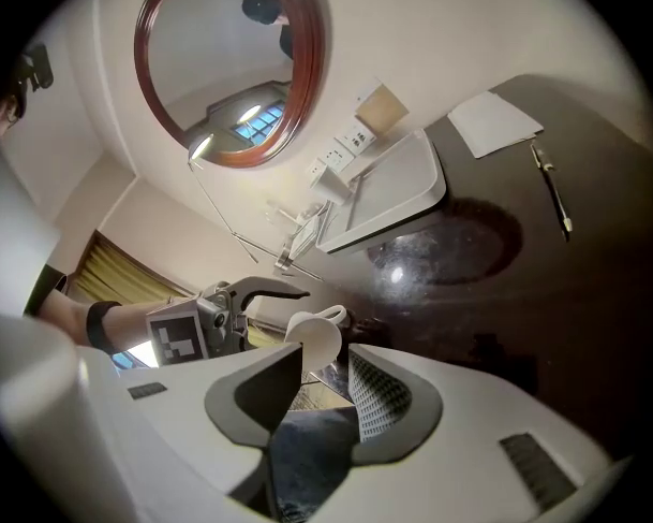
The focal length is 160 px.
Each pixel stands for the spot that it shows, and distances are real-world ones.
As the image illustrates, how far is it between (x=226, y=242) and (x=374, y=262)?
1.35 metres

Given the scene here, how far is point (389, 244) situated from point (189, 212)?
61.05 inches

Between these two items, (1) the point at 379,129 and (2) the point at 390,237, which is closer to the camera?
(2) the point at 390,237

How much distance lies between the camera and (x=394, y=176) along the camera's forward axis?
29.4cm

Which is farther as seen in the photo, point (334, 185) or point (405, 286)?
point (334, 185)

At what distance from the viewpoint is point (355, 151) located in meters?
0.43

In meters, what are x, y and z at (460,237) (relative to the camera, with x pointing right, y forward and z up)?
(0.151, 0.151, 0.027)

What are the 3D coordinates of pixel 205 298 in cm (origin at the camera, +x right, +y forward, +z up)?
(-14.9, 17.0, -4.5)

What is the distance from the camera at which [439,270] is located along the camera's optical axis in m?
0.16

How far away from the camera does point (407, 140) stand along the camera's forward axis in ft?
0.95

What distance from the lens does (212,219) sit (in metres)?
1.15

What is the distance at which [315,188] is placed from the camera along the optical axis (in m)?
0.39

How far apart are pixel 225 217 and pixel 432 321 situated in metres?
1.33

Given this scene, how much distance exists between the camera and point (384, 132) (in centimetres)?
35.4

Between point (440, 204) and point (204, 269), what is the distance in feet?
4.75

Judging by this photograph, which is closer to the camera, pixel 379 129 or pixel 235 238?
pixel 379 129

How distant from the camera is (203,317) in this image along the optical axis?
0.15m
